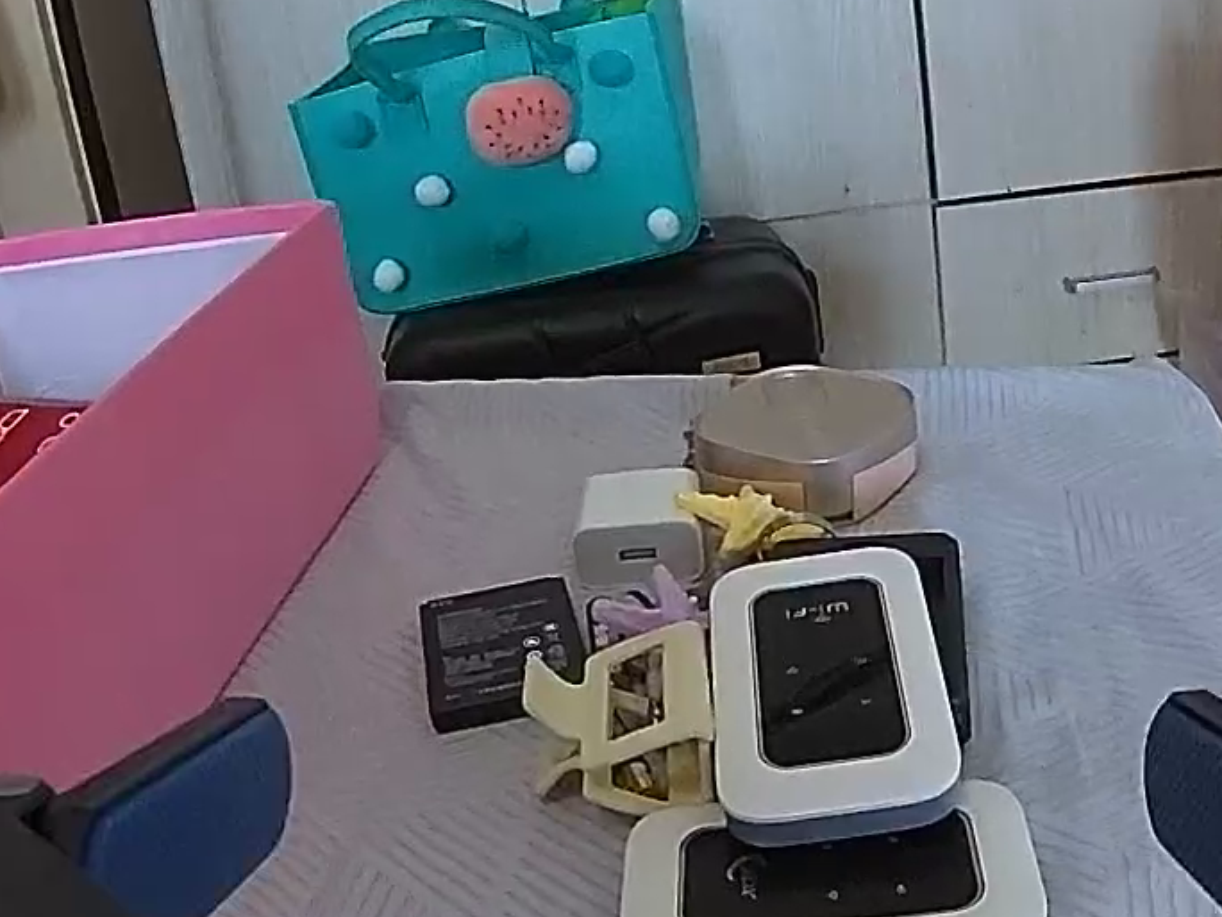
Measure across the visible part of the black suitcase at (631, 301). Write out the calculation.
Real size ≈ 34.9 cm
Edges: (397, 319), (816, 287)
Size in pixels = √((816 − 397)² + (319 − 287)²) = 420 px
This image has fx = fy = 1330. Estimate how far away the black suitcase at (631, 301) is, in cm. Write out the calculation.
Depth = focal length × real size / size in pixels = 1330 × 34.9 / 420 = 110.5 cm
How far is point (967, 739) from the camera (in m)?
0.338
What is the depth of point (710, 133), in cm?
122.3
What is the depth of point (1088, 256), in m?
1.294
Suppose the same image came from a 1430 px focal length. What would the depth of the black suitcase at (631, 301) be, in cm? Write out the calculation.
Depth = focal length × real size / size in pixels = 1430 × 34.9 / 420 = 118.8 cm
